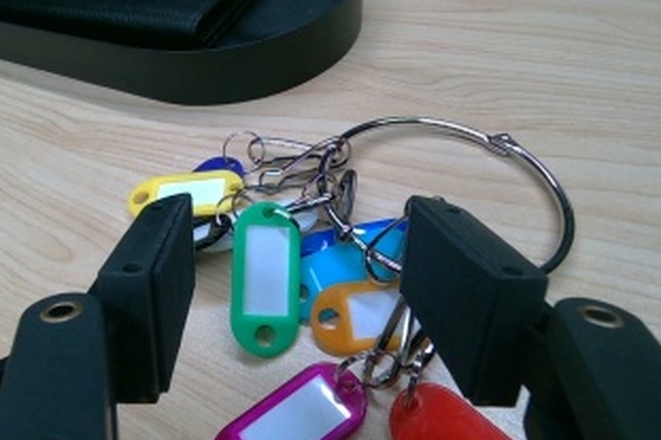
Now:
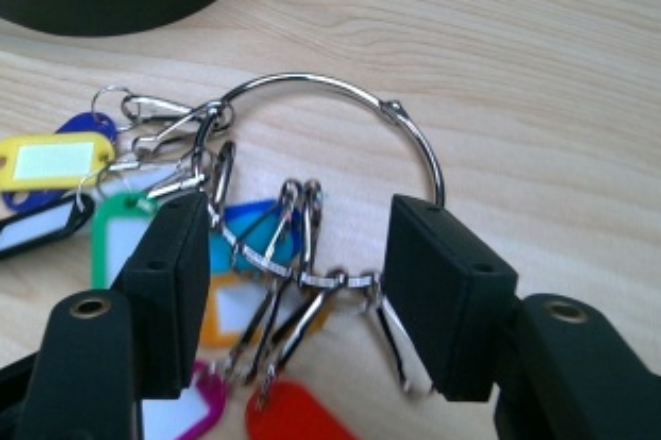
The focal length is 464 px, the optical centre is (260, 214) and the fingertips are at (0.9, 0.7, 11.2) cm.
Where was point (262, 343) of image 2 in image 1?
[403, 348]
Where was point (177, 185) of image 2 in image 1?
[306, 203]
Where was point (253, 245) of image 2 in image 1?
[386, 254]
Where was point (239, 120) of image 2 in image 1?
[353, 159]
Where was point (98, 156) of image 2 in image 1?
[230, 188]
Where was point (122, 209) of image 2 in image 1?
[260, 219]
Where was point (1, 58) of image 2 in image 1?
[142, 124]
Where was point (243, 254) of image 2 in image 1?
[378, 262]
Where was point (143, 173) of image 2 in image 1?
[271, 199]
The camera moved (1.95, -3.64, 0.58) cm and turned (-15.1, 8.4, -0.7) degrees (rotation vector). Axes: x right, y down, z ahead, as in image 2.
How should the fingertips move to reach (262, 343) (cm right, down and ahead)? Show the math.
In image 1: (403, 348)
Lens distortion: small
With the camera's turn undone = (403, 348) rotated by (15.1, -8.4, 0.7) degrees = (326, 221)
Disparity in y = 221 - 343 = -122 px
Pixels from centre = 221 - 214 = 7 px
Depth = (focal length * move down - pixels from centre * move ahead) / disparity = (464 * (-3.64) - 7 * 0.58) / (-122) = (-1688.96 - 4.06) / (-122) = -1693.02 / (-122) = 13.9 cm
Right of the camera = (x - centre x) * depth / focal length = (262 - 260) * 13.9 / 464 = 0.1 cm
Down from the camera = (y - centre y) * depth / focal length = (343 - 214) * 13.9 / 464 = 3.9 cm
From the fingertips = (right, down, depth) - fingertips = (0.1, 3.9, 13.9) - (0.9, 0.7, 11.2) = (-0.8, 3.2, 2.7) cm
Would closing now pinch that exact spot? no
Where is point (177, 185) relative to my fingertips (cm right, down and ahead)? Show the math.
In image 1: (306, 203)
Lens distortion: small
With the camera's turn undone = (306, 203) rotated by (15.1, -8.4, 0.7) degrees = (239, 77)
Disparity in y = 77 - 185 = -108 px
Pixels from centre = 77 - 214 = -137 px
Depth = (focal length * move down - pixels from centre * move ahead) / disparity = (464 * (-3.64) - (-137) * 0.58) / (-108) = (-1688.96 - (-79.46)) / (-108) = -1609.5 / (-108) = 14.9 cm
Right of the camera = (x - centre x) * depth / focal length = (177 - 260) * 14.9 / 464 = -2.7 cm
Down from the camera = (y - centre y) * depth / focal length = (185 - 214) * 14.9 / 464 = -0.9 cm
From the fingertips = (right, down, depth) - fingertips = (-2.7, -0.9, 14.9) - (0.9, 0.7, 11.2) = (-3.6, -1.6, 3.7) cm
Would closing now pinch that exact spot? no
